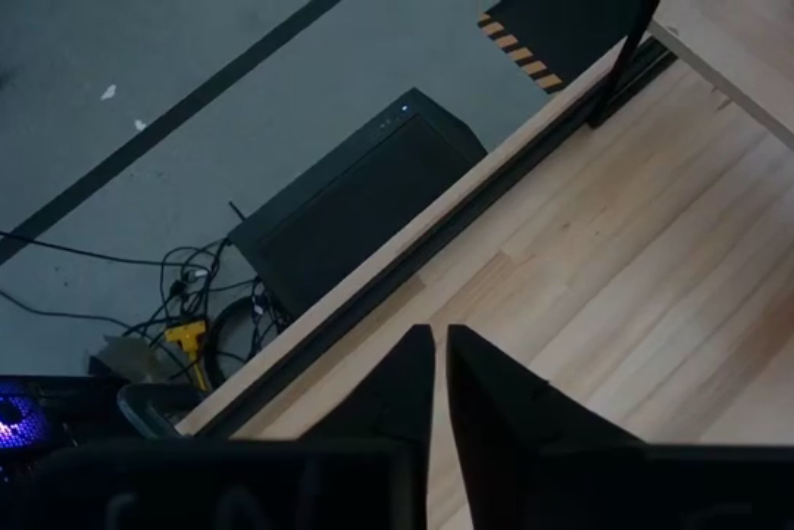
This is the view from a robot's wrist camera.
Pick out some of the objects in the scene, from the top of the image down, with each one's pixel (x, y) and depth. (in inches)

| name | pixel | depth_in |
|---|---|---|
| black computer tower | [335, 214] | 33.8 |
| black cable | [235, 309] | 52.1 |

